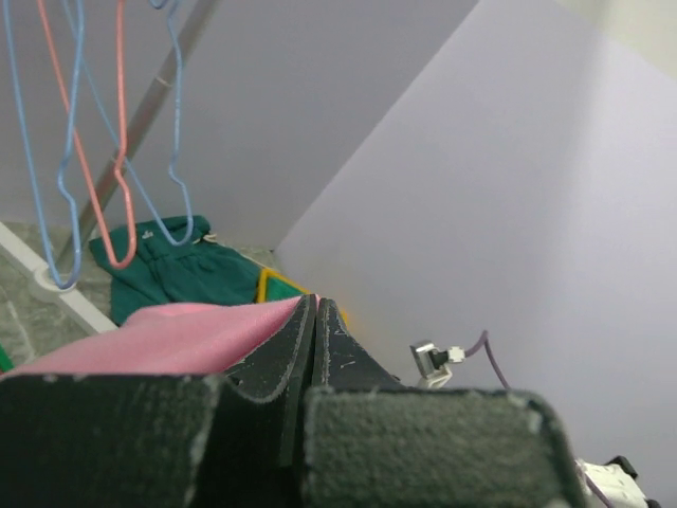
Say whether the point at (244, 56) sits closer to the lens than the point at (269, 228) does. (yes/no)
Yes
Length of the straight line joining the point at (385, 42) and the point at (188, 123)? Round it. Say it as you would aloud.
Forty-four centimetres
What's the depth to the point at (234, 177)? Round it. Say it as you would aloud.
Ninety-one centimetres
Let me know the depth of the point at (390, 25). Round it. Say it as you would aloud.
Eighty-four centimetres
How far is the point at (655, 489) away from the point at (269, 228)? Round it. Say it as you would aloud.
Ninety-six centimetres
The point at (385, 42) and the point at (655, 489): which of them is farther from the lens?
The point at (385, 42)
The point at (188, 123) — depth? Round it. Say it as you would aloud.
Seventy-five centimetres
